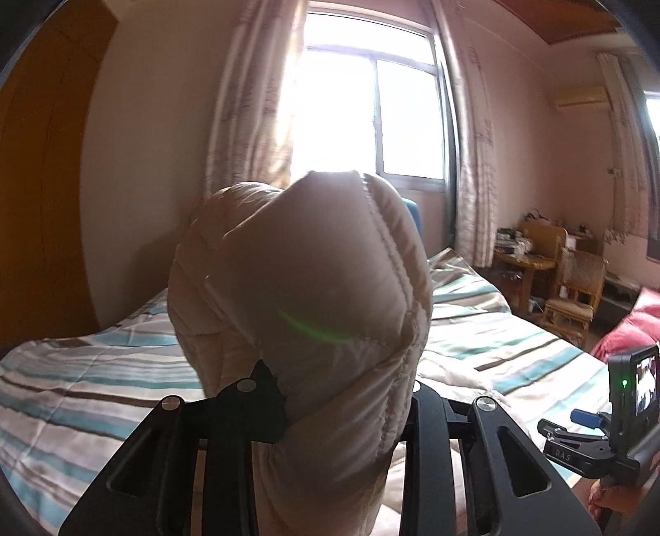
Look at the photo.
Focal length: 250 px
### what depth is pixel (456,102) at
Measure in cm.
Approx. 130.7 cm.

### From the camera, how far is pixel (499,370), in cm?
Approx. 39.1 cm.

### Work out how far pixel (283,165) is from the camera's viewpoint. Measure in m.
Approx. 1.197 m.

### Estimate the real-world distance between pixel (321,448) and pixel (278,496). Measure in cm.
Approx. 3.8 cm.

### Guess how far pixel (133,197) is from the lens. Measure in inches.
Approx. 44.5 in.

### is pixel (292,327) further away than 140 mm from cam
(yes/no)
No.

